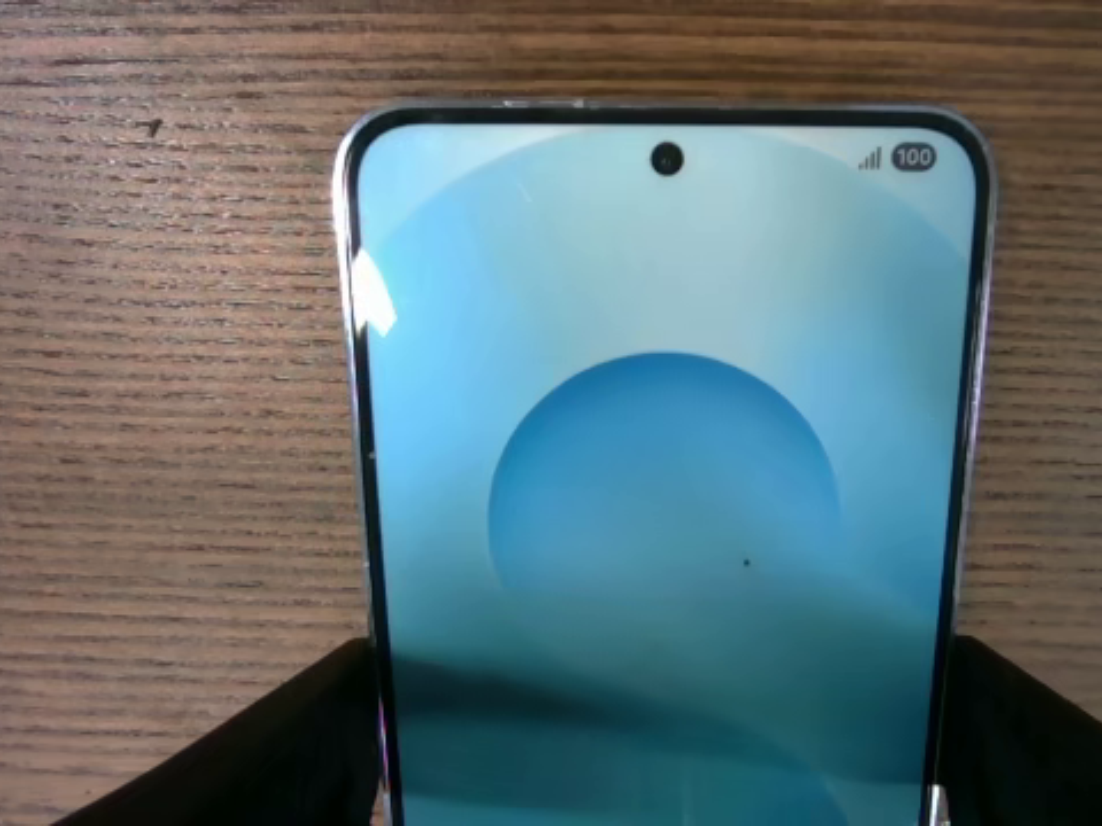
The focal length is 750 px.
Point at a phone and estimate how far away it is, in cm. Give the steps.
Position in the image: (666, 287)
Edges: (359, 463), (969, 463)
Size in the image = 969 − 359 = 610 px
Real size ≈ 6.6 cm
Depth = focal length × real size / size in the image = 750 × 6.6 / 610 = 8.1 cm
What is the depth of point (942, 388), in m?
0.079
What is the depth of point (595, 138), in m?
0.071
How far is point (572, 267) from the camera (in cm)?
7.4
